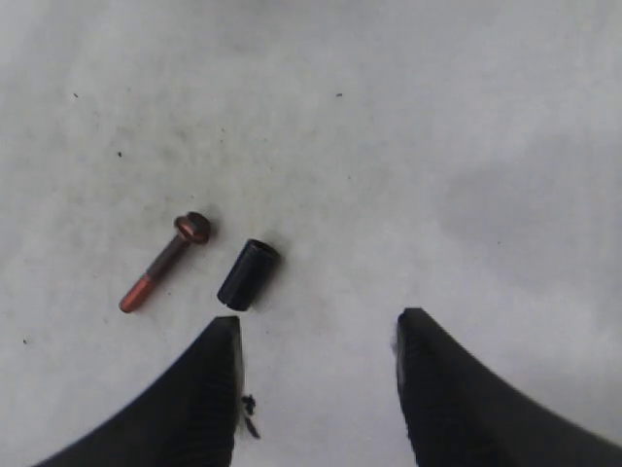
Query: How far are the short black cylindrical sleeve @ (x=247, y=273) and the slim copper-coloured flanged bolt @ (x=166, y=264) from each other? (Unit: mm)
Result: 53 mm or so.
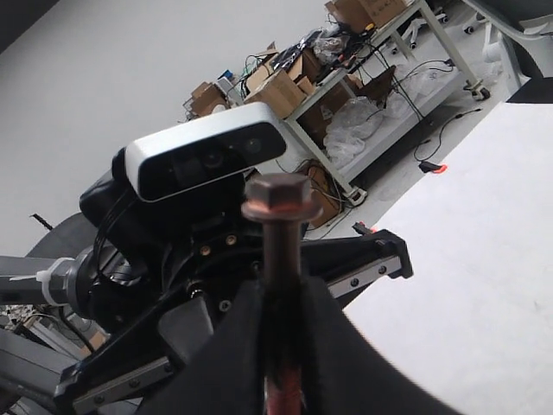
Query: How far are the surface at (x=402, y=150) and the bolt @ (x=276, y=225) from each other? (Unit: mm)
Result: 2513 mm or so.
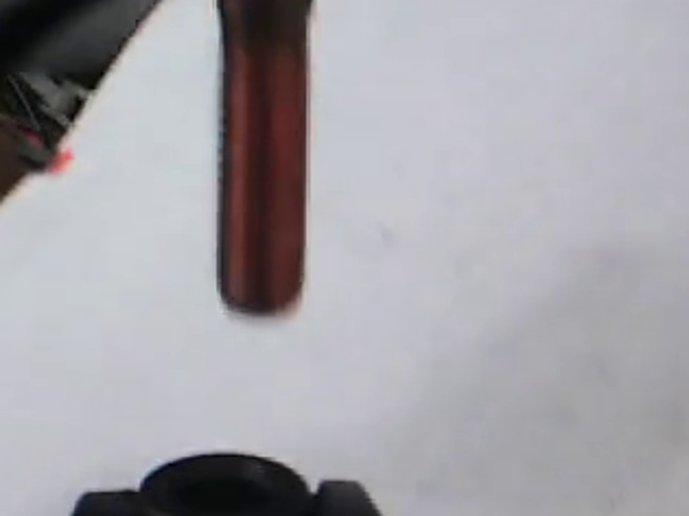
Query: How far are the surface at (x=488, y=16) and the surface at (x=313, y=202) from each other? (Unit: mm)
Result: 105 mm or so.
